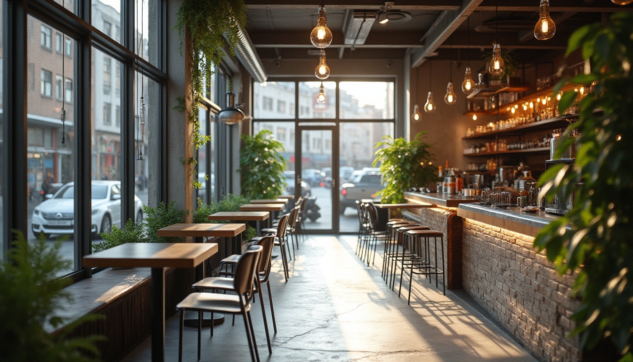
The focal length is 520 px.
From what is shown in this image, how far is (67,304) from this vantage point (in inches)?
128

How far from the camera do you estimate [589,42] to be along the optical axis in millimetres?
1775

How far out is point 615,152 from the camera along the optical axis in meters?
1.65

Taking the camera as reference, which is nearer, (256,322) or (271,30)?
(256,322)

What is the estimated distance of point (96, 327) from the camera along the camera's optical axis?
325 centimetres

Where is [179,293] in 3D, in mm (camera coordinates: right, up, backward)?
(-1328, -1087, -4996)

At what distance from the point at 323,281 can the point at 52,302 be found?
175 inches

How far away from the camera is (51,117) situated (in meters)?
3.73

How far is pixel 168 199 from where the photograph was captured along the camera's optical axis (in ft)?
19.8

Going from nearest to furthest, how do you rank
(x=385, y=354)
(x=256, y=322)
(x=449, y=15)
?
(x=385, y=354) → (x=256, y=322) → (x=449, y=15)

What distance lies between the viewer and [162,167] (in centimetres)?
596

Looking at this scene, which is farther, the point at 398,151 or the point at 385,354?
the point at 398,151

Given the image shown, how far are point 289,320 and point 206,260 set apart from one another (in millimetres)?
1527

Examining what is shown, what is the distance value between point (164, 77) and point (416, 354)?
4104mm

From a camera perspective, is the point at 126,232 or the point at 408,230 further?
the point at 408,230

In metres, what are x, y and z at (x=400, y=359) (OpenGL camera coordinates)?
(0.58, -1.23, -3.57)

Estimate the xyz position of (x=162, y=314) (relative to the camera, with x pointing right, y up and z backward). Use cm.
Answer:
(-98, -85, -329)

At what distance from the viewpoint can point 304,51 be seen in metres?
10.9

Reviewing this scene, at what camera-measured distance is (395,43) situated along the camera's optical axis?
9.44 meters

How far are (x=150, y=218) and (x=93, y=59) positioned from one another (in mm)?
1698

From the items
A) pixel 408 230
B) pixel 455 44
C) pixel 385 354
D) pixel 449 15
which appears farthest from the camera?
pixel 455 44

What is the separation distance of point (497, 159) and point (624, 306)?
28.8 feet

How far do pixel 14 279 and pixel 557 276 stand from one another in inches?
121
